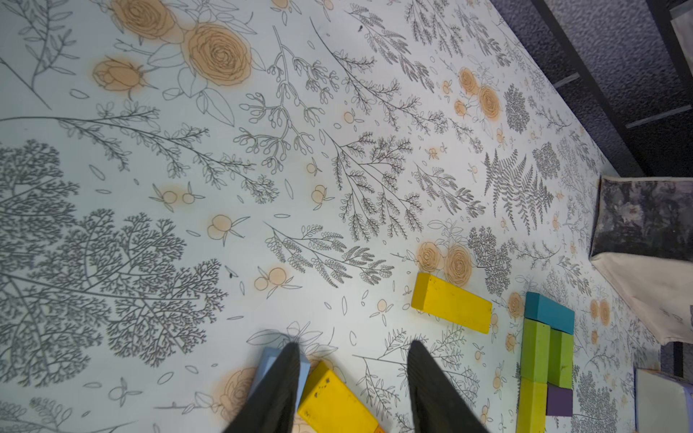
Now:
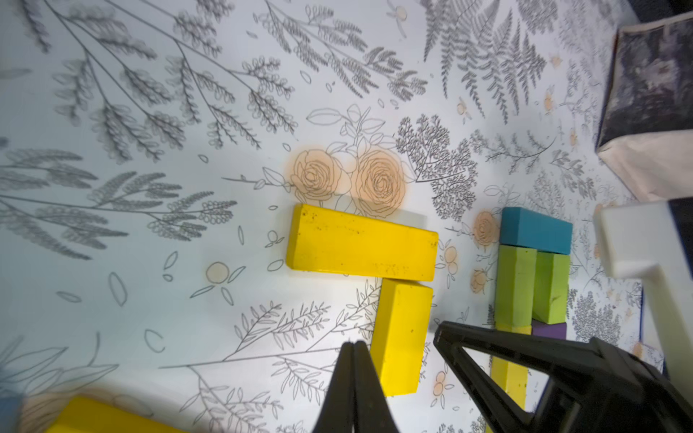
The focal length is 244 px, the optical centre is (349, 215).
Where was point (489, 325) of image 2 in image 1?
[517, 378]
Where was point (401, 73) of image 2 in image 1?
[473, 202]
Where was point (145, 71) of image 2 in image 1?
[369, 199]
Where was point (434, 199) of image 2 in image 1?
[486, 280]
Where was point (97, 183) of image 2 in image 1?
[346, 250]
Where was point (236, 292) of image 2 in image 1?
[388, 318]
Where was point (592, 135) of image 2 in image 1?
[586, 247]
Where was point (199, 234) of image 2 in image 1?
[378, 282]
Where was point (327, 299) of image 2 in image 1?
[427, 334]
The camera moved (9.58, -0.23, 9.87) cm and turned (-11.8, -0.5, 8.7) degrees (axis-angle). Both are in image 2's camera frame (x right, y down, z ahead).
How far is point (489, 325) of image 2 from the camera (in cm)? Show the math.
Same point in image 1: (517, 378)
Lens distortion: small, but non-square pixels can throw off triangulation
Depth by eye: about 20.3 cm
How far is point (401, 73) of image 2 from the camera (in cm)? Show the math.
Same point in image 1: (473, 202)
Lens distortion: small, but non-square pixels can throw off triangulation
Depth by eye: about 15.6 cm
